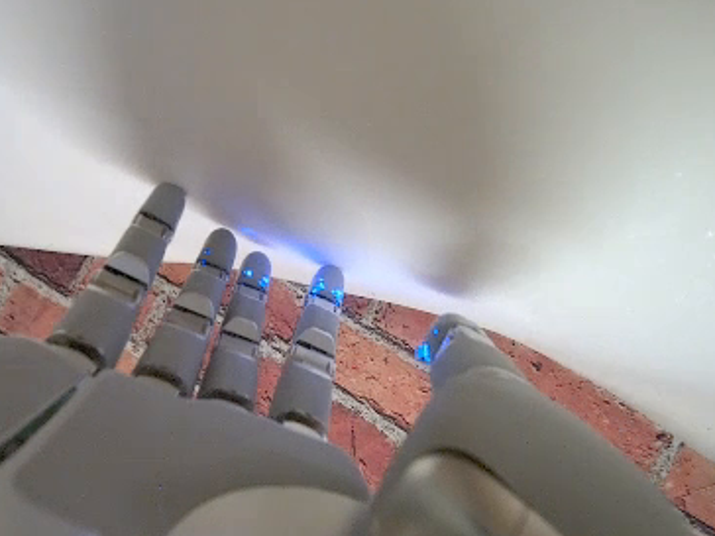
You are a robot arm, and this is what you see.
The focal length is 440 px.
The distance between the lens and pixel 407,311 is 47 cm.
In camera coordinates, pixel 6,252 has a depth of 42 cm.
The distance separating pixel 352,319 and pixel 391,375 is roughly 7 cm.
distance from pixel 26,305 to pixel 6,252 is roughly 6 cm
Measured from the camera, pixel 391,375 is 46 cm away.
